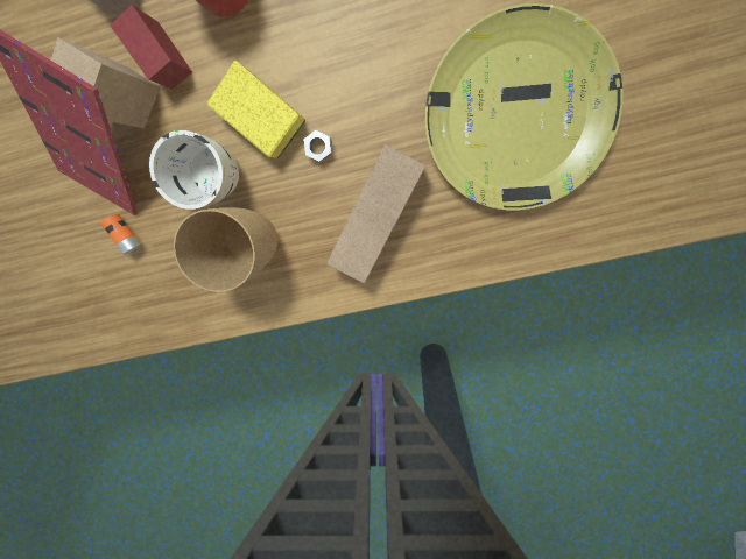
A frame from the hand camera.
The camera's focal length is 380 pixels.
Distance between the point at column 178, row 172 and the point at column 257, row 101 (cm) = 13.8 centimetres
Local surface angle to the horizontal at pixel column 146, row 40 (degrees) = 1°
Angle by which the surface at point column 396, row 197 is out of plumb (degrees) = 90°
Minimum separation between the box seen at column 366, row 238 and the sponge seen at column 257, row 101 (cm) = 10.7 centimetres
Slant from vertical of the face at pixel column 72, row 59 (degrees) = 90°
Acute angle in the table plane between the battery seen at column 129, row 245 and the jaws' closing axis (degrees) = 59°
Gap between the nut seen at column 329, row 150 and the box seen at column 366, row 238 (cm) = 5.8 centimetres
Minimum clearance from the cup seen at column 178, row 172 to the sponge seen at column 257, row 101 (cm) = 2.7 centimetres
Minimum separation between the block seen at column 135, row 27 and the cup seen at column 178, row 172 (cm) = 7.0 centimetres
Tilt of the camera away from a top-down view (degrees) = 15°
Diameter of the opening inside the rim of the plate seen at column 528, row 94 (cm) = 21.6 centimetres
